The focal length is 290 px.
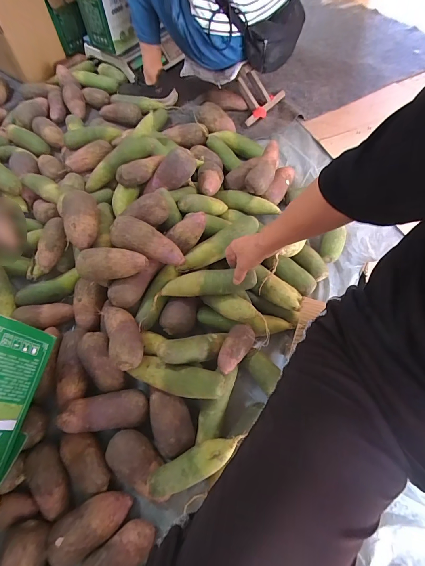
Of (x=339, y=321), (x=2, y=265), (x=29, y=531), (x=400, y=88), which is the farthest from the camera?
(x=400, y=88)

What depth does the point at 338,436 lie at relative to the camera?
0.285 m

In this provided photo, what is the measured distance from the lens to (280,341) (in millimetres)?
710

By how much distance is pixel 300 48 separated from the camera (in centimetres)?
131.9

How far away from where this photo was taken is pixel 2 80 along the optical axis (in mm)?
1218

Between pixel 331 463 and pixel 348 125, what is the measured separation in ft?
3.814

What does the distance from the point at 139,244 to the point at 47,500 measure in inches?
20.55

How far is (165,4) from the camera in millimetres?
836

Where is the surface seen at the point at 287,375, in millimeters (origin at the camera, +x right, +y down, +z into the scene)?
(91, 112, 354)

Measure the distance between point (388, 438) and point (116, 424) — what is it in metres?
0.487

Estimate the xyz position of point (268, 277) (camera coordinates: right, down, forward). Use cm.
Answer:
(12.8, -1.3, 66.5)

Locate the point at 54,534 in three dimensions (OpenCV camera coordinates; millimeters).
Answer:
(-276, 440, 509)

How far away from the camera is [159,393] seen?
2.014ft

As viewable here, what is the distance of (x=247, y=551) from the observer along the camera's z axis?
9.05 inches

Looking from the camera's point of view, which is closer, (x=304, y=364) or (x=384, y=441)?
(x=384, y=441)

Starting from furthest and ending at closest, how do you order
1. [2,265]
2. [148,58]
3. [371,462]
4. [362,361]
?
1. [148,58]
2. [2,265]
3. [362,361]
4. [371,462]

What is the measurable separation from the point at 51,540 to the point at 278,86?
4.980 feet

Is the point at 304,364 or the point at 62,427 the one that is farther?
the point at 62,427

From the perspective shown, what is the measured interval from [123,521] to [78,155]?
2.984ft

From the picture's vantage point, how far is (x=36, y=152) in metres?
1.032

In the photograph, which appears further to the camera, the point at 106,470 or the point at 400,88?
the point at 400,88

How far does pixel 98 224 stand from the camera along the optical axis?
2.343 ft

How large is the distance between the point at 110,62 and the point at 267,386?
54.93 inches
